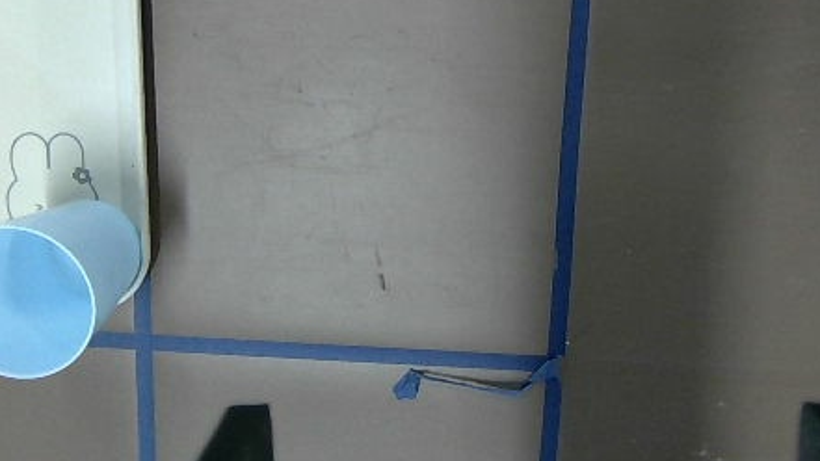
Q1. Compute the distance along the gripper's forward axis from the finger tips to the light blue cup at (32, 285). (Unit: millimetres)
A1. 300mm.

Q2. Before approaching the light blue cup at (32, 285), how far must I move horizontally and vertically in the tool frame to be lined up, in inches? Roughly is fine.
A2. Left: 10in, down: 3in.

